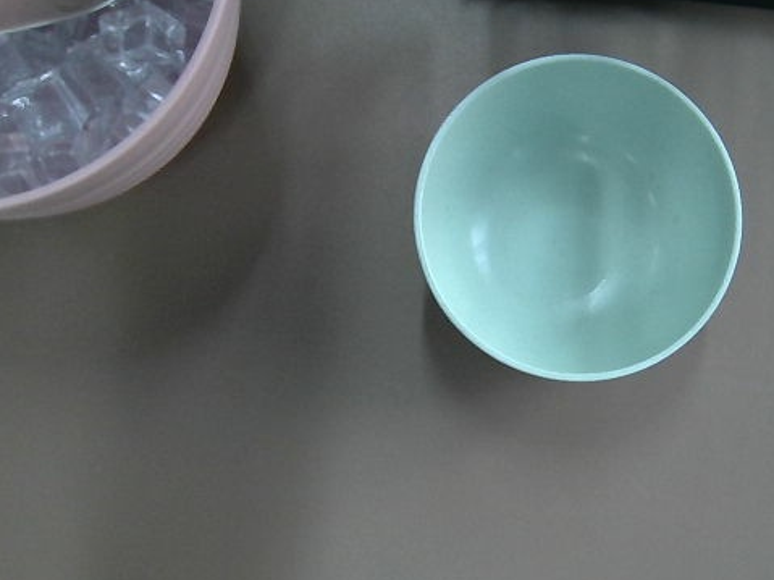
### For a two-finger grasp, how wide is the green bowl (millimeters)? A rough figure will do.
134

